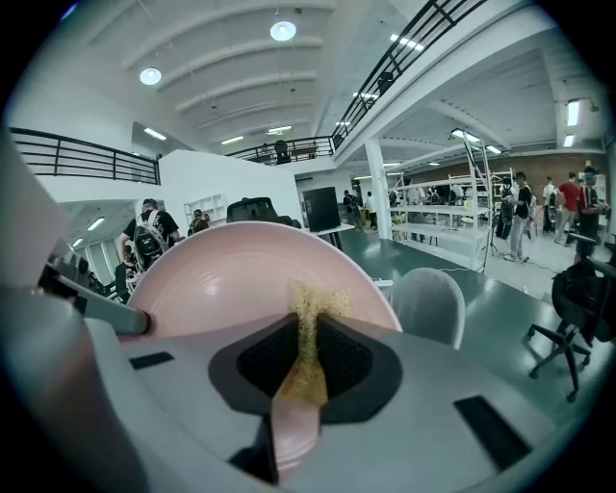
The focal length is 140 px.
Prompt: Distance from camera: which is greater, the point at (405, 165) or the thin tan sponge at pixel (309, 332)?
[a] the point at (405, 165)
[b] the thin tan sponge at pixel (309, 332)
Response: [a] the point at (405, 165)

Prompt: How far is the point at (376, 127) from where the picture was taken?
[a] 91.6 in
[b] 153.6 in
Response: [a] 91.6 in

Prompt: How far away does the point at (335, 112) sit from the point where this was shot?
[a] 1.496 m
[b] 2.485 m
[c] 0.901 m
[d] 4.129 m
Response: [d] 4.129 m

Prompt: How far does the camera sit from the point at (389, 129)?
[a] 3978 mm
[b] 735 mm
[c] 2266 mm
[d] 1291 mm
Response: [c] 2266 mm

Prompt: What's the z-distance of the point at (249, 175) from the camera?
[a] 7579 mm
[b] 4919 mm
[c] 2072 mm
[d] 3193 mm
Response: [d] 3193 mm

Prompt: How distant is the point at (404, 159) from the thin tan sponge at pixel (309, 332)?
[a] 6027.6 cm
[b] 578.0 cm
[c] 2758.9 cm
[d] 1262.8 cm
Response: [b] 578.0 cm

